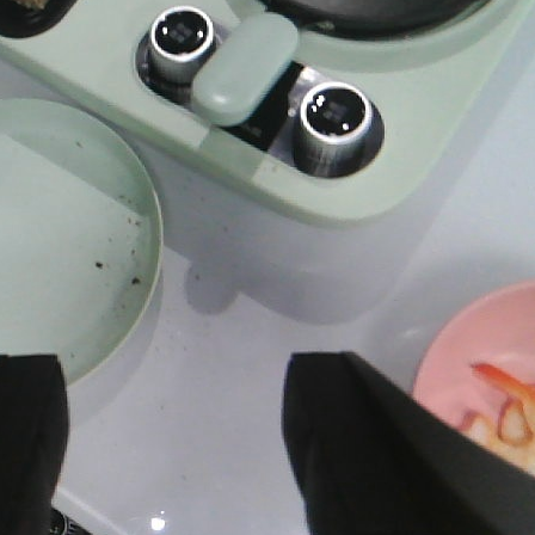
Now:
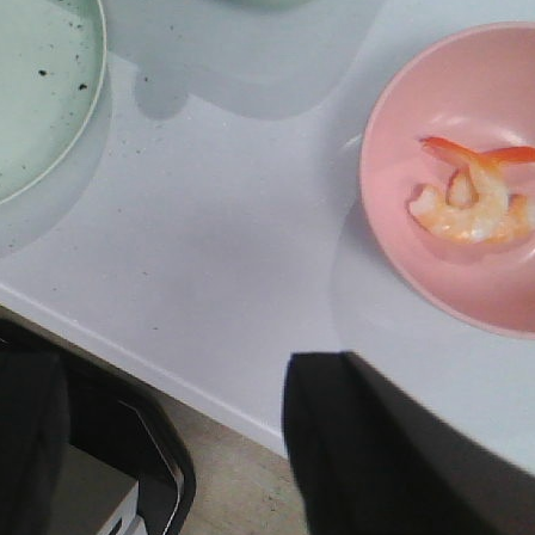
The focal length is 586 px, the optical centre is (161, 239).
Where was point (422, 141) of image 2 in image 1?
[473, 367]
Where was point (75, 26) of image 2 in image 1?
[134, 223]
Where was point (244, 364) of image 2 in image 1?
out of view
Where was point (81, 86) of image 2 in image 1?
[135, 280]
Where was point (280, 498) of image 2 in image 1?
out of view
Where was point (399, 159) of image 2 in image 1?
[449, 384]
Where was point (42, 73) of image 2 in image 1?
[98, 265]
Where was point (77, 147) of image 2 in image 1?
[125, 339]
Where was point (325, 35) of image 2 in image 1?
[373, 246]
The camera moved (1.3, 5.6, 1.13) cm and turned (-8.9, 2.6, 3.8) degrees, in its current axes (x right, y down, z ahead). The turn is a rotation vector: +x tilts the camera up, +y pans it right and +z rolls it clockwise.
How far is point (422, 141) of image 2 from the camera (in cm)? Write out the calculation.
Same point in image 1: (473, 367)
Lens distortion: small
Without the rotation = (473, 367) rotated by (8.9, -2.6, -3.8) degrees = (439, 253)
Parallax in y = 253 - 141 = 112 px
Pixels from centre = 253 - 239 = 14 px
Depth = (focal length * move down - pixels from centre * move ahead) / parallax = (586 * 5.6 - 14 * 1.13) / 112 = (3281.6 - 15.82) / 112 = 3265.78 / 112 = 29.2 cm
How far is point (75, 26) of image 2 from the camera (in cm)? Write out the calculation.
Same point in image 1: (134, 223)
Lens distortion: small
Without the rotation = (134, 223) rotated by (8.9, -2.6, -3.8) degrees = (102, 133)
Parallax in y = 133 - 26 = 107 px
Pixels from centre = 133 - 239 = -106 px
Depth = (focal length * move down - pixels from centre * move ahead) / parallax = (586 * 5.6 - (-106) * 1.13) / 107 = (3281.6 - (-119.78)) / 107 = 3401.38 / 107 = 31.8 cm
